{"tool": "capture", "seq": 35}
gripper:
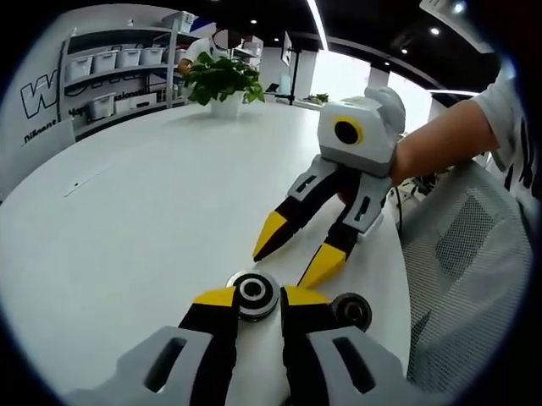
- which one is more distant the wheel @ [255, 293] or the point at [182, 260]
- the point at [182, 260]
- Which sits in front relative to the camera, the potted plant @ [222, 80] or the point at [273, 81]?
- the potted plant @ [222, 80]
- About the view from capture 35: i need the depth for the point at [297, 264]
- about 17.1 cm
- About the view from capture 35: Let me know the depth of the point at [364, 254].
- about 19.1 cm
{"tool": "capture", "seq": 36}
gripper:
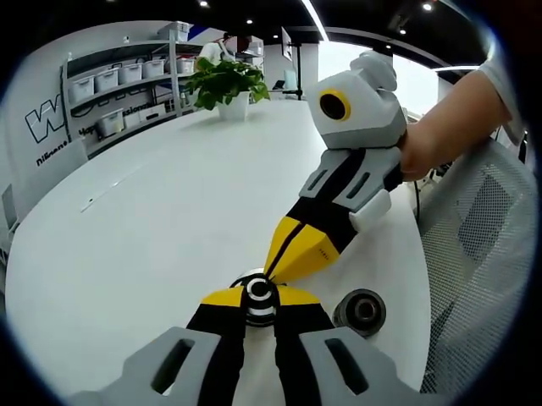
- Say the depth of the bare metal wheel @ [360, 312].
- about 10.1 cm
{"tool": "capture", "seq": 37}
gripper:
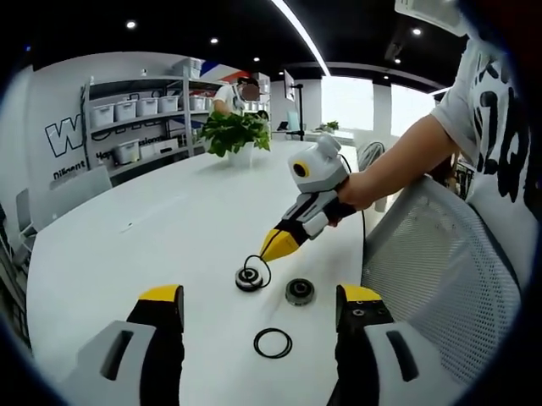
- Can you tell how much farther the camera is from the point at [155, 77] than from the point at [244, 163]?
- about 57.0 cm
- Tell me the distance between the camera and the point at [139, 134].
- about 202.3 cm
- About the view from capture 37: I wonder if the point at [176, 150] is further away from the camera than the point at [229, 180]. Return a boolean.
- true
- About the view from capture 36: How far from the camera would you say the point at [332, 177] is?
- about 14.4 cm
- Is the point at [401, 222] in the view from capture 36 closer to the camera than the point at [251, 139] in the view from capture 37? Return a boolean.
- true
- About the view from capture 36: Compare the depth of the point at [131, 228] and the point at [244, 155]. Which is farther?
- the point at [244, 155]
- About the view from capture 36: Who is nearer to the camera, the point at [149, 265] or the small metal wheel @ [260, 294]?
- the small metal wheel @ [260, 294]
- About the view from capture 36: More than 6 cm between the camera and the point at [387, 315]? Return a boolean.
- true
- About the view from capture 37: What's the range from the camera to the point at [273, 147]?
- about 145.9 cm
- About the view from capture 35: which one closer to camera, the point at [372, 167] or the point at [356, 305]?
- the point at [356, 305]
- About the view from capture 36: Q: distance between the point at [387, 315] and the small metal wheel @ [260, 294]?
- about 11.6 cm
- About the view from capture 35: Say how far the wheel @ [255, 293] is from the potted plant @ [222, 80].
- about 73.0 cm
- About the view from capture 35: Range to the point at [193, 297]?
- about 12.8 cm
